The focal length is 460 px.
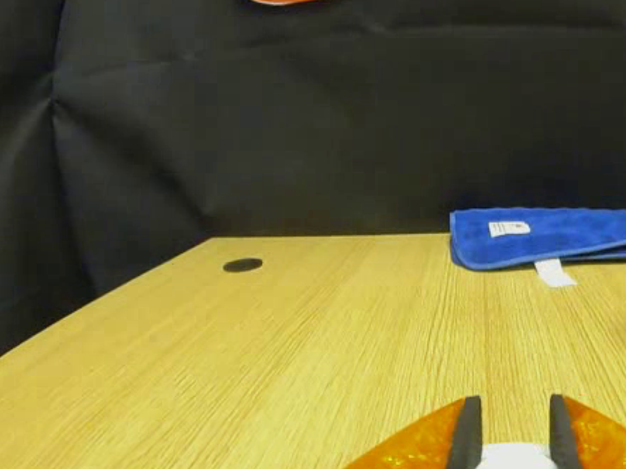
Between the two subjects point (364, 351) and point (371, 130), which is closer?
point (364, 351)

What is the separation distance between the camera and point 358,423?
0.887 ft

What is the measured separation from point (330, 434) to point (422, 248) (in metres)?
0.39

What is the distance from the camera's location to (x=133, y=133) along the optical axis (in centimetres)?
70.9

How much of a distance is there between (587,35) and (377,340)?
1.622 ft

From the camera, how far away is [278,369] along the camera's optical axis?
35.3 centimetres

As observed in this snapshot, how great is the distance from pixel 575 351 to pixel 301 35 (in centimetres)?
57.7

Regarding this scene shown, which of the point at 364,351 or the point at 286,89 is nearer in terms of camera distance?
the point at 364,351

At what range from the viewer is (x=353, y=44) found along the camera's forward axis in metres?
0.58

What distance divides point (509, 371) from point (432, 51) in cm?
46.7

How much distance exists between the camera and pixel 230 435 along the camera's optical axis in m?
0.27

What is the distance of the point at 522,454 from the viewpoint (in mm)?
98

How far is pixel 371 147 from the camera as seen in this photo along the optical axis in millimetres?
630

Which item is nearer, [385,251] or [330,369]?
[330,369]

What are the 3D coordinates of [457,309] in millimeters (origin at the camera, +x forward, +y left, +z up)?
(414, -136, -83)

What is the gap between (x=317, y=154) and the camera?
664 millimetres

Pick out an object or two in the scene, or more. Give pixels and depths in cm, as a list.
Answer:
- wooden table (243,361): 37.1 cm

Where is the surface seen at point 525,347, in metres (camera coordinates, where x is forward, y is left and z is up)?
(0.320, -0.162, -0.106)
